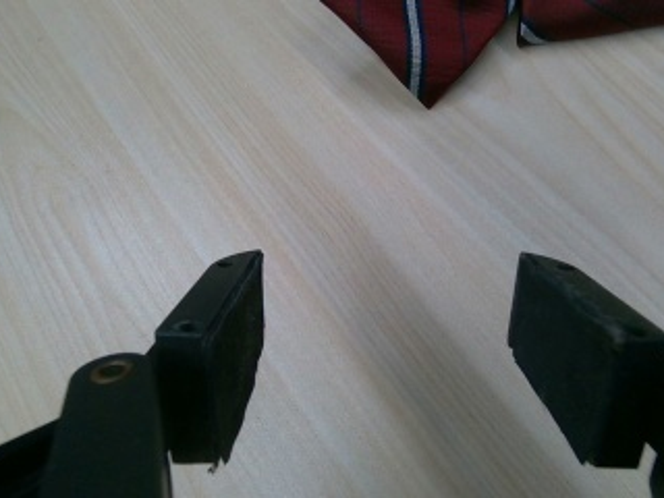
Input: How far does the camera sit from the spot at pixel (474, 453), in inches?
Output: 5.7 inches
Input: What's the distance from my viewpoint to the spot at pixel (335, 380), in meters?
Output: 0.157 meters
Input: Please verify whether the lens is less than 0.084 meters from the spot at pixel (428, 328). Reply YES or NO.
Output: NO
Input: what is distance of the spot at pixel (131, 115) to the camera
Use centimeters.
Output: 19.6 centimeters
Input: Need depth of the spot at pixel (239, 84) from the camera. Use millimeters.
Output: 192 millimeters
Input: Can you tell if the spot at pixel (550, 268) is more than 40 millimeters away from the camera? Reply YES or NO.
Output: YES
